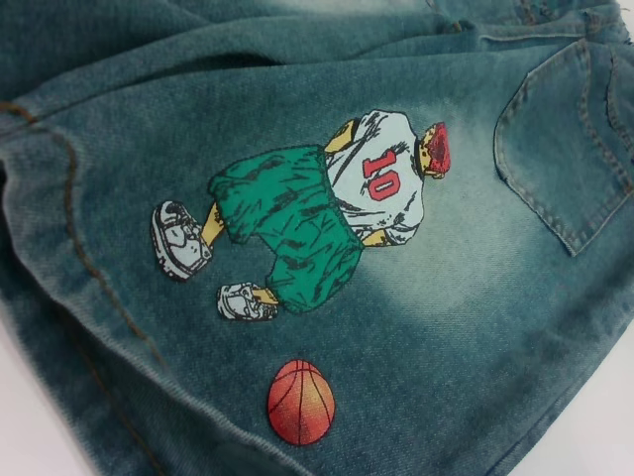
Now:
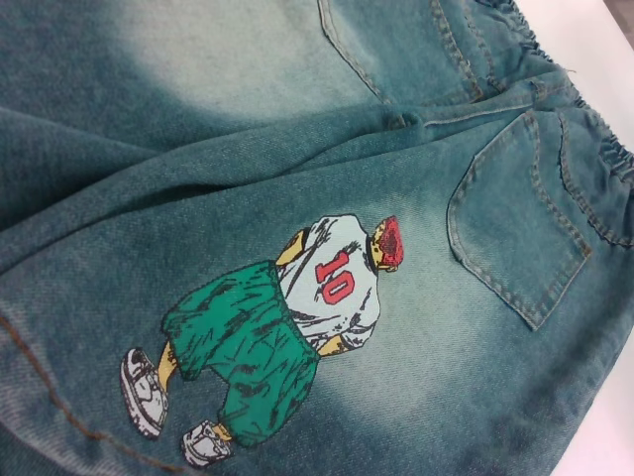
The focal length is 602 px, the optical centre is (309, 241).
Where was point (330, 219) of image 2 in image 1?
[380, 114]
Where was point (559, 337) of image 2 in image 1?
[596, 266]
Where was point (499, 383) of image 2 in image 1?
[535, 299]
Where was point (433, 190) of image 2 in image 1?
[484, 103]
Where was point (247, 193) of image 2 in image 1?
[304, 72]
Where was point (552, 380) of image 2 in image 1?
[587, 303]
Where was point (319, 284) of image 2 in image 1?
[365, 178]
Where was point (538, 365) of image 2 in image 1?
[574, 289]
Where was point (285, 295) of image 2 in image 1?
[332, 183]
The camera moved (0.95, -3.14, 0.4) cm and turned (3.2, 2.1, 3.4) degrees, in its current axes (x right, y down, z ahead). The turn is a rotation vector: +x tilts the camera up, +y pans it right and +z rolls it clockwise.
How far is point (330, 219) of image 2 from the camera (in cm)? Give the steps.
Match in image 1: (380, 114)
Lens distortion: small
Without the rotation = (380, 114) rotated by (-3.2, -2.1, -3.4) degrees = (351, 146)
Parallax in y = 146 - 219 = -73 px
Pixels from centre = 146 - 241 = -95 px
Depth = (focal length * move down - pixels from centre * move ahead) / parallax = (602 * (-3.14) - (-95) * 0.4) / (-73) = (-1890.28 - (-38)) / (-73) = -1852.28 / (-73) = 25.4 cm
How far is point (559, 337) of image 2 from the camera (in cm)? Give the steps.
Match in image 1: (596, 266)
Lens distortion: small
Without the rotation = (596, 266) rotated by (-3.2, -2.1, -3.4) degrees = (572, 283)
Parallax in y = 283 - 337 = -54 px
Pixels from centre = 283 - 241 = 42 px
Depth = (focal length * move down - pixels from centre * move ahead) / parallax = (602 * (-3.14) - 42 * 0.4) / (-54) = (-1890.28 - 16.8) / (-54) = -1907.08 / (-54) = 35.3 cm
